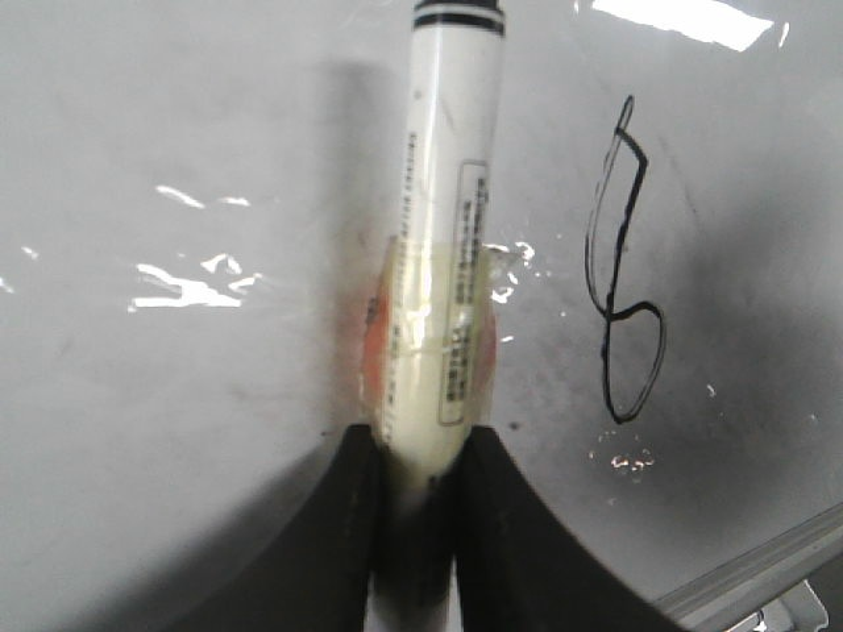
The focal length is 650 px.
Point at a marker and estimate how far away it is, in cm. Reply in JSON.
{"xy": [431, 404], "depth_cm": 9.9}
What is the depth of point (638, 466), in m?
0.190
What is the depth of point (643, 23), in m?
0.172
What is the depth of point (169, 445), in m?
0.105
